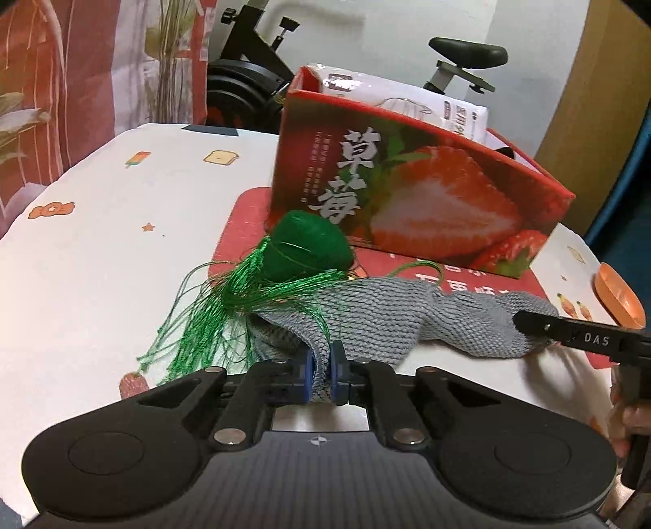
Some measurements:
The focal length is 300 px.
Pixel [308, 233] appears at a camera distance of 20 cm.
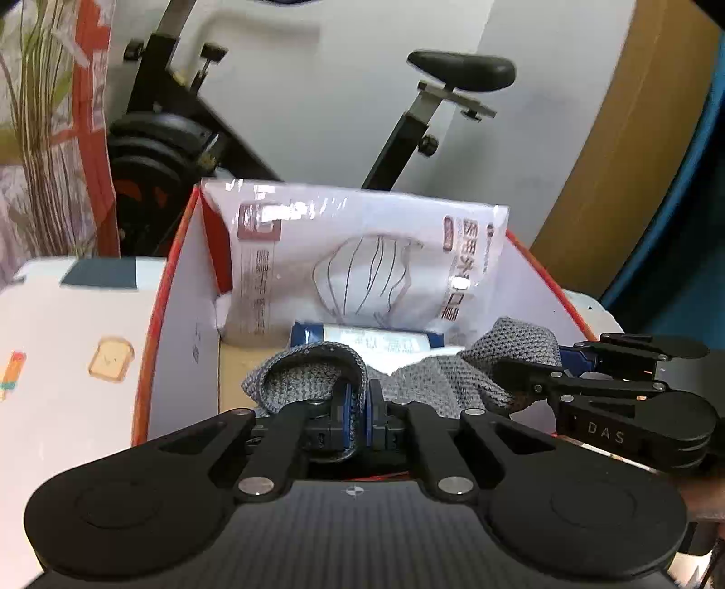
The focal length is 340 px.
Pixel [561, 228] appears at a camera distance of 59 cm.
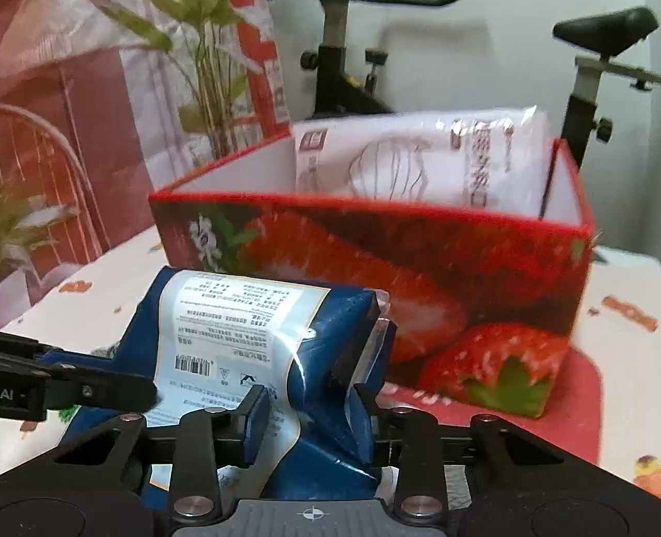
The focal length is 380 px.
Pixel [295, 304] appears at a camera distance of 15 cm.
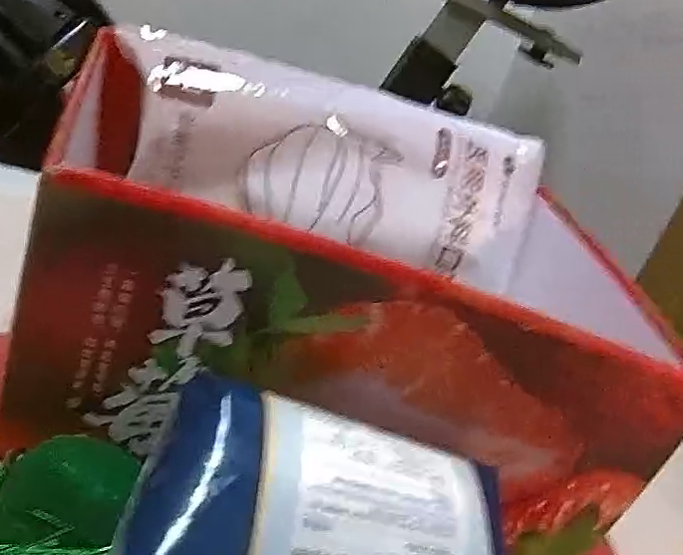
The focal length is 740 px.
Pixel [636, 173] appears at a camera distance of 89 cm.
